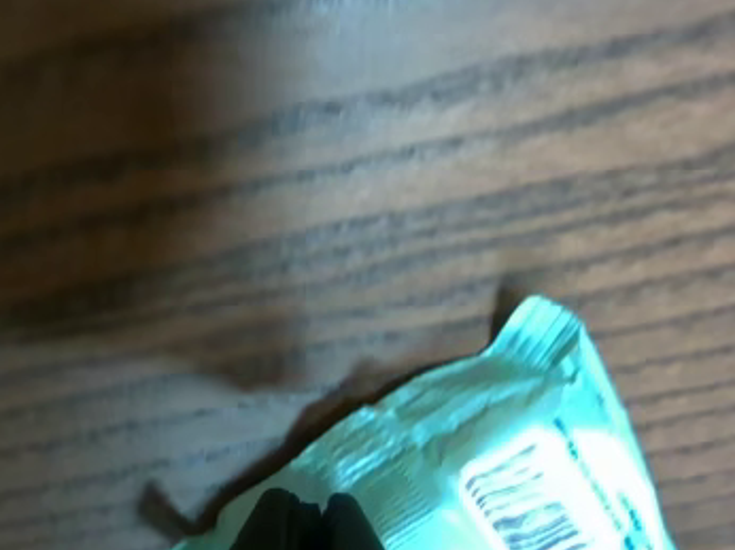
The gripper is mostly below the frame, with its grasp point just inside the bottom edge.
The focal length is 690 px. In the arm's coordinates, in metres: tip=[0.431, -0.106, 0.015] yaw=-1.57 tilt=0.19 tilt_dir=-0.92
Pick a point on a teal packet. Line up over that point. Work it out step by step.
Teal packet: at (487, 463)
Going straight down, the gripper lands at: (282, 443)
Gap right in the picture ≈ 0.029 m
Gap up in the picture ≈ 0.005 m, after correcting for the viewing angle (in raw pixels, the point is below the landing spot)
Picture right, in the arm's axes = (cos(yaw), sin(yaw)) = (cos(-1.57), sin(-1.57)) = (0.001, -1.000)
Picture up, in the arm's axes = (-sin(yaw), cos(yaw)) = (1.000, 0.001)
Move = gap right · picture right + gap up · picture up = 0.029 · (0.001, -1.000) + 0.005 · (1.000, 0.001) = (0.005, -0.029) m
Target = tip + move = (0.431, -0.106) + (0.005, -0.029) = (0.436, -0.135) m
Length of the move = √(0.005² + (-0.029)²) = 0.029 m
Already lined up (within 0.02 m)? 0.029 ≥ 0.02, so no
